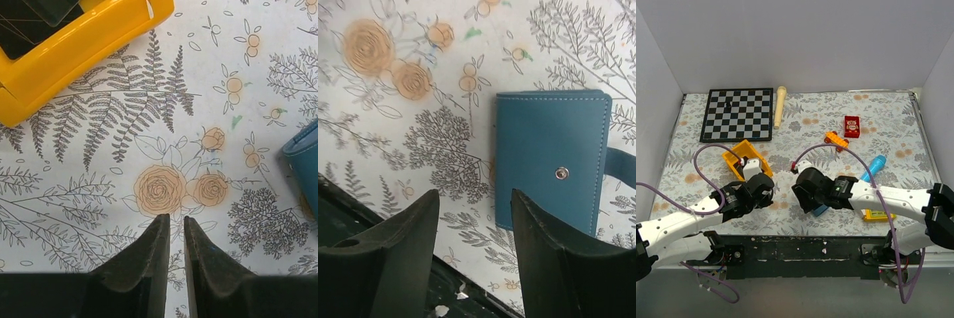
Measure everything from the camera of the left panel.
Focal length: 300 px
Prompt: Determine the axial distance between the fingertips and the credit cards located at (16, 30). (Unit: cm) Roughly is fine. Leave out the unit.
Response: 10

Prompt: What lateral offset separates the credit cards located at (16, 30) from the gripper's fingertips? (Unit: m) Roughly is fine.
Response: 0.10 left

